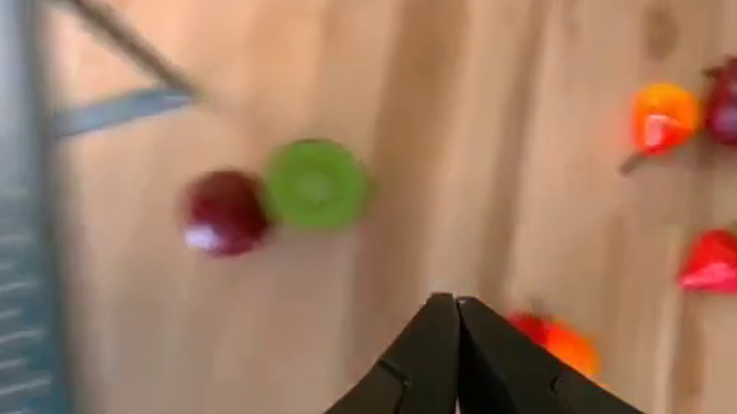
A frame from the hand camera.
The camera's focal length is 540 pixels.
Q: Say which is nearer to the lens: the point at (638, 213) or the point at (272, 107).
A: the point at (638, 213)
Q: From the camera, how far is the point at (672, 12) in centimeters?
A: 29.9 cm
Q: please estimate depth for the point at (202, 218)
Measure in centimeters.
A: 27.4 cm
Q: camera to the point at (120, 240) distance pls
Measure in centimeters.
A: 32.6 cm
